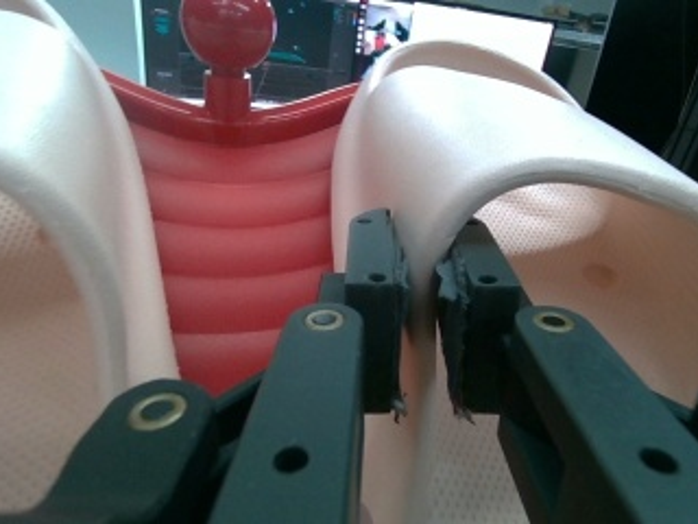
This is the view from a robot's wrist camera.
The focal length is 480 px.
### depth from camera for the spot at pixel column 367, row 55
Answer in mm. Answer in JSON.
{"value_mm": 1685}

### For the lit computer screen at pixel column 302, row 51 and the spot at pixel column 467, row 241, whose distance to the camera is larger? Answer in JSON.
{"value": "lit computer screen at pixel column 302, row 51"}

### how far apart the spot at pixel column 367, row 55 and the spot at pixel column 657, row 415
Answer in mm. Answer in JSON.
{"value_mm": 1798}

### Based on this photo, what's the distance between the spot at pixel column 552, row 354 and the lit computer screen at pixel column 302, row 51? Answer in mm. Answer in JSON.
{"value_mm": 1769}

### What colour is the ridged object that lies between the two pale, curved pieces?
Red

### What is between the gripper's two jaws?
The edge of a white, shoe-like object

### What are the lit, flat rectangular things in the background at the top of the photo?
Computer screens

